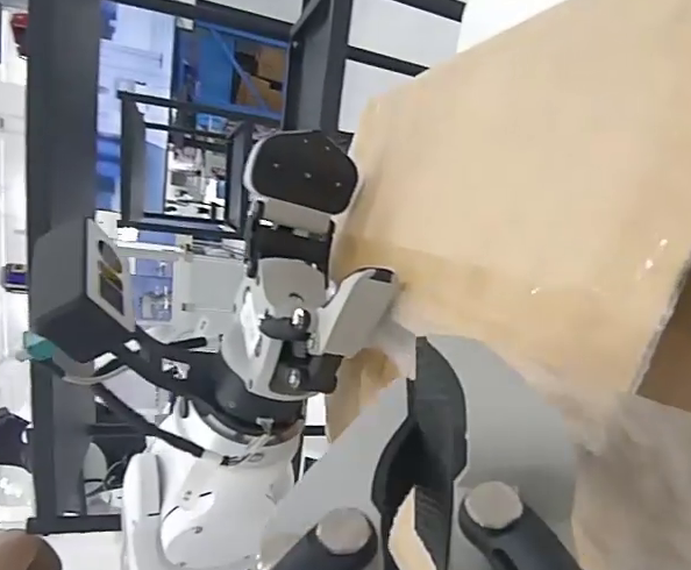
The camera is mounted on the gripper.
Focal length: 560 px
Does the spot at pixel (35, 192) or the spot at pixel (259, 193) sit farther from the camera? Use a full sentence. Of the spot at pixel (35, 192) and the spot at pixel (259, 193), the more remote from the camera is the spot at pixel (35, 192).
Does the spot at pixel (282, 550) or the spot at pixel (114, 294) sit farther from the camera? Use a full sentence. Of the spot at pixel (282, 550) and the spot at pixel (114, 294), the more remote from the camera is the spot at pixel (114, 294).
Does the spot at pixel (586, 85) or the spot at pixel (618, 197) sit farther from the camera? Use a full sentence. Of the spot at pixel (586, 85) and the spot at pixel (618, 197), the more remote from the camera is the spot at pixel (586, 85).
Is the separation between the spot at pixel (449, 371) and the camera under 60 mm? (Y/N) N
